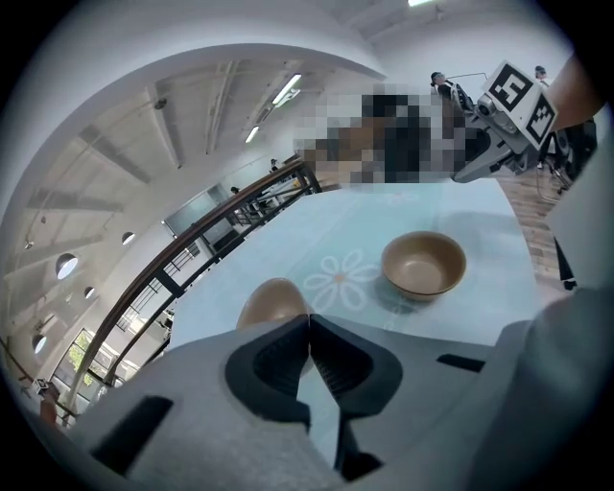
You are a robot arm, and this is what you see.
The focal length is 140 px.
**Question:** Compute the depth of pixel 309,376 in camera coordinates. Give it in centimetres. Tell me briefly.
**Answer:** The depth is 15.5 cm.

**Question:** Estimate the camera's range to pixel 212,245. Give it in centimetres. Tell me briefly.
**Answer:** 568.3 cm, roughly.

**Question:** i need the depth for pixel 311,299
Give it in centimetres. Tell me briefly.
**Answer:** Around 26.4 cm.

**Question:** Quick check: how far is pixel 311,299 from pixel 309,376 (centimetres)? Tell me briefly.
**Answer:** About 13.2 cm.

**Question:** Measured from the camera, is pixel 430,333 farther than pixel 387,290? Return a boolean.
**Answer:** false

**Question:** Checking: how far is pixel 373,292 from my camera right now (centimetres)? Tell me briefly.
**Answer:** 21.5 cm from the camera.

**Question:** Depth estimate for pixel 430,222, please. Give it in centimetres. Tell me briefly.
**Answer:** Somewhere near 26.4 cm.

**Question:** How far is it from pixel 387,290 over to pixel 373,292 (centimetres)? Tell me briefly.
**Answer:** approx 2.2 cm

